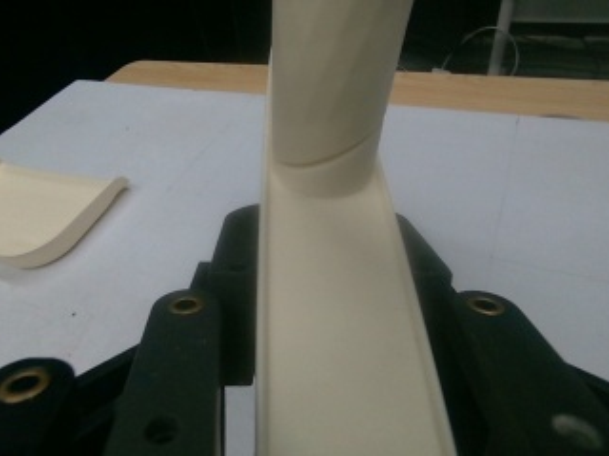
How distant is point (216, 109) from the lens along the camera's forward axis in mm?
412

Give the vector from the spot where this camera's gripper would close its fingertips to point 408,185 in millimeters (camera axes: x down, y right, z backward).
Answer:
(-36, 70, -182)

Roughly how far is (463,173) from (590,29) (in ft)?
4.832

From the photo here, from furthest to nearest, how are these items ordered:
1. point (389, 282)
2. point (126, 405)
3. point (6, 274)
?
1. point (6, 274)
2. point (389, 282)
3. point (126, 405)

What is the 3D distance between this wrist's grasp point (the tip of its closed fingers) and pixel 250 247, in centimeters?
2.8

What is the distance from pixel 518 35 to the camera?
1446 millimetres

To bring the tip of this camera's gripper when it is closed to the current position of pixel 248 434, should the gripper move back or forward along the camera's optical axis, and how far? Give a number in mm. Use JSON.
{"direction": "forward", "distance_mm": 79}

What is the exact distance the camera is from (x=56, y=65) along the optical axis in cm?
97.2

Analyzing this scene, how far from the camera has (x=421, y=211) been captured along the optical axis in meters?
0.275

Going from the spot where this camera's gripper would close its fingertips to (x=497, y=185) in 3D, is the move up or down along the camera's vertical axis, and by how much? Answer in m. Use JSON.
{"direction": "up", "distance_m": 0.035}

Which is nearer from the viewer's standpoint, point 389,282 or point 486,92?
point 389,282

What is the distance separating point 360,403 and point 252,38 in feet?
5.317

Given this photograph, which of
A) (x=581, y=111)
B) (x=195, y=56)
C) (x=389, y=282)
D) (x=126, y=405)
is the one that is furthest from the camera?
(x=195, y=56)

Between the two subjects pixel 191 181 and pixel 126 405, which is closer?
pixel 126 405

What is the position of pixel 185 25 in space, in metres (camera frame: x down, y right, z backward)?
(-0.657, -0.386, -1.312)

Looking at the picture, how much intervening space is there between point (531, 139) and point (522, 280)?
0.131m

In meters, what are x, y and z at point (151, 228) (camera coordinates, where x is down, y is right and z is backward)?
(0.001, -0.114, -0.301)

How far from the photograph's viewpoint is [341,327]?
72 mm

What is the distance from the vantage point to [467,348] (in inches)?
2.56

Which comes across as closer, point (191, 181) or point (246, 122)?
point (191, 181)

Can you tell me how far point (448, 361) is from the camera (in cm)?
7.1

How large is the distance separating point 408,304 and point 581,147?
28.9cm

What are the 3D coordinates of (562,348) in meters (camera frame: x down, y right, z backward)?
(0.057, 0.121, -0.202)

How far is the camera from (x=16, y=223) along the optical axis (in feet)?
1.076

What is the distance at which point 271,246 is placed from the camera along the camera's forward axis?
0.277ft

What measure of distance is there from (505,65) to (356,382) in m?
1.697

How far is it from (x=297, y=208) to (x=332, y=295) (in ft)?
0.077
